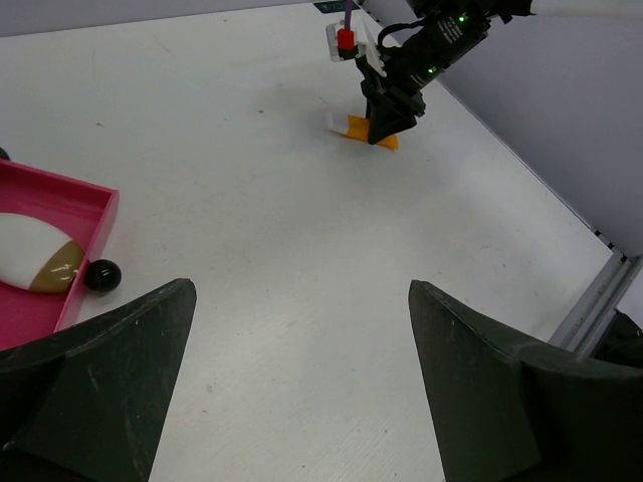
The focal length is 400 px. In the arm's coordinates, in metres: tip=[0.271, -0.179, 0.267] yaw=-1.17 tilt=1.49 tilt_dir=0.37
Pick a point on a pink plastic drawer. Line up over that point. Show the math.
Pink plastic drawer: at (81, 208)
Spot straight below the gripper: (219, 416)
Gap right in the image ~ -0.165 m
Gap up in the image ~ 0.183 m
Image right, in the arm's axes = (cos(yaw), sin(yaw)) = (cos(-1.17), sin(-1.17)) = (0.390, -0.921)
Image up, in the arm's axes = (-sin(yaw), cos(yaw)) = (0.921, 0.390)
Move = gap right * image right + gap up * image up = -0.165 * (0.390, -0.921) + 0.183 * (0.921, 0.390) = (0.104, 0.223) m
New position = tip + move = (0.271, -0.179) + (0.104, 0.223) = (0.375, 0.044) m
Distance to move = sqrt(0.104**2 + 0.223**2) = 0.246 m
Lined up before the move (within 0.02 m)? 0.246 >= 0.02, so no
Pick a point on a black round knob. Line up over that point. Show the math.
Black round knob: at (103, 275)
Spot straight below the gripper: (219, 416)
Gap right in the image ~ -0.118 m
Gap up in the image ~ 0.100 m
Image right, in the arm's axes = (cos(yaw), sin(yaw)) = (cos(-1.17), sin(-1.17)) = (0.390, -0.921)
Image up, in the arm's axes = (-sin(yaw), cos(yaw)) = (0.921, 0.390)
Move = gap right * image right + gap up * image up = -0.118 * (0.390, -0.921) + 0.100 * (0.921, 0.390) = (0.046, 0.148) m
New position = tip + move = (0.271, -0.179) + (0.046, 0.148) = (0.317, -0.031) m
Distance to move = sqrt(0.046**2 + 0.148**2) = 0.155 m
Lined up before the move (within 0.02 m)? 0.155 >= 0.02, so no
